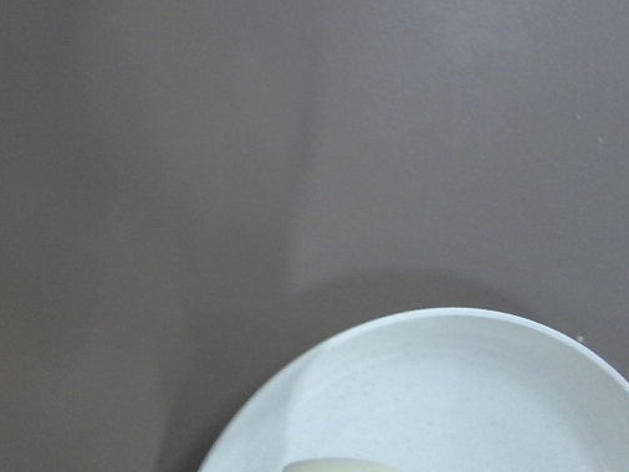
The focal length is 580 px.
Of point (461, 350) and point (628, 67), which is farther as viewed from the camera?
point (628, 67)

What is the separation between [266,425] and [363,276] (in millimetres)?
70

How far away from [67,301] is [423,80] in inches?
6.77

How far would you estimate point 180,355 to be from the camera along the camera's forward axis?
22.6 centimetres

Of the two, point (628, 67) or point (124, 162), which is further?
point (628, 67)

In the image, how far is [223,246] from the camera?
232 mm

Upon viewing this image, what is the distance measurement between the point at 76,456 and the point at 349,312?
0.119 m

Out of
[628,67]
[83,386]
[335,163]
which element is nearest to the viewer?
[83,386]

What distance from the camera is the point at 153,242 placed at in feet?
0.745

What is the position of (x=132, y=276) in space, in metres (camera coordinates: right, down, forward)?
(-0.071, 0.016, 0.225)

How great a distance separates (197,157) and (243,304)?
0.062 meters

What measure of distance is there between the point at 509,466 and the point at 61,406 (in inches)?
7.06

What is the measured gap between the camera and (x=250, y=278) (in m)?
0.232

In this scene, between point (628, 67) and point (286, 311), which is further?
point (628, 67)

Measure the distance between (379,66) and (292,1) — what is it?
0.150ft

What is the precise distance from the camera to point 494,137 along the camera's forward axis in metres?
0.254

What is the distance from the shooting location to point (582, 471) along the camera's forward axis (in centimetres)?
24.4

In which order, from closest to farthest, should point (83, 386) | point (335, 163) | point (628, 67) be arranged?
point (83, 386), point (335, 163), point (628, 67)

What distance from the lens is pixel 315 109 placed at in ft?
0.794

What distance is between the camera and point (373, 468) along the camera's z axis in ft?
0.497

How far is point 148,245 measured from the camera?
0.744 feet

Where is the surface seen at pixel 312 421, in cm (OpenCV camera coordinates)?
(-0.1, 7.3, 22.7)

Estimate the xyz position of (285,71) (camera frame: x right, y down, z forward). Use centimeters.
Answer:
(-1.2, -6.9, 24.1)
